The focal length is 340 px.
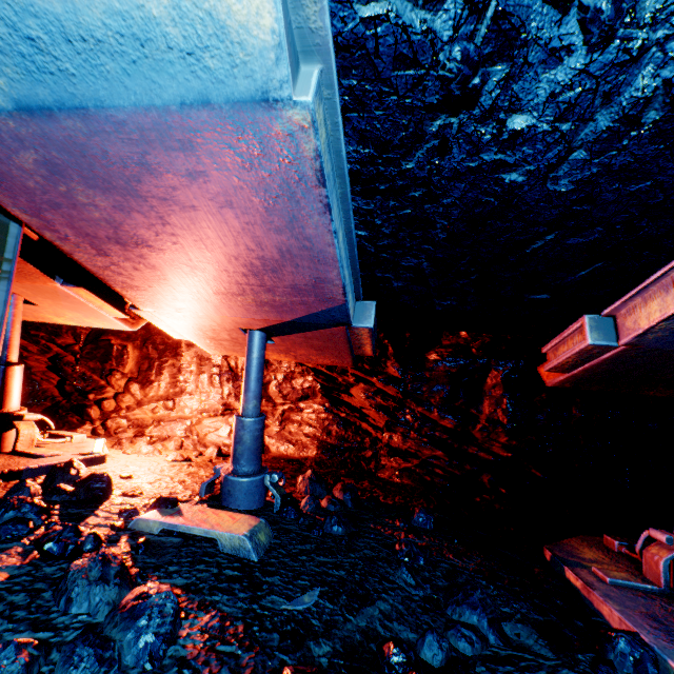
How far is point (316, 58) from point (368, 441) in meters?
4.44

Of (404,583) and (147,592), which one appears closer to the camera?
(147,592)

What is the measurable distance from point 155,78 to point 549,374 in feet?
11.2

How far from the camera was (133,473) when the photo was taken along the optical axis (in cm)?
332

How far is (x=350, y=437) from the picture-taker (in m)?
4.84

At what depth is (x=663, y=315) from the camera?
176cm

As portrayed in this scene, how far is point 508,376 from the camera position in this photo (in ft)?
14.6

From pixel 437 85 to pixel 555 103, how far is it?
445mm

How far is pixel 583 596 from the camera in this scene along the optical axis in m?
2.22

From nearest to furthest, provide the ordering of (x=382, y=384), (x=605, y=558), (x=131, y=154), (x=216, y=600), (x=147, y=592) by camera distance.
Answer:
(x=131, y=154), (x=147, y=592), (x=216, y=600), (x=605, y=558), (x=382, y=384)

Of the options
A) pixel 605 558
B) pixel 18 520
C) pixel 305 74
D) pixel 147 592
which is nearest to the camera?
pixel 305 74

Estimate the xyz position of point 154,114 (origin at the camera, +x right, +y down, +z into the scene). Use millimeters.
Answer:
(-603, -735, 1112)

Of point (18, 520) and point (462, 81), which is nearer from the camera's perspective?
point (462, 81)

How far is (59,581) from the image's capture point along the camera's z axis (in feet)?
4.90

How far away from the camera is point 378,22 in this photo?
1.06 m

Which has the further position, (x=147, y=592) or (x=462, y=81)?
(x=147, y=592)

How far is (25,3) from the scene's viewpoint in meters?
0.95

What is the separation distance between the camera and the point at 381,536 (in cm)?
255

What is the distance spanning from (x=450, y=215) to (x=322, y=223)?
0.71m

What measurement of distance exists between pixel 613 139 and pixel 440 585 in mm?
2445

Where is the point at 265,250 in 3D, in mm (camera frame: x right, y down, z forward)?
(-360, -440, 1708)

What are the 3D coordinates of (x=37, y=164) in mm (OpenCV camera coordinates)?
(-1239, -712, 1394)

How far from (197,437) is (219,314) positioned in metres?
3.19
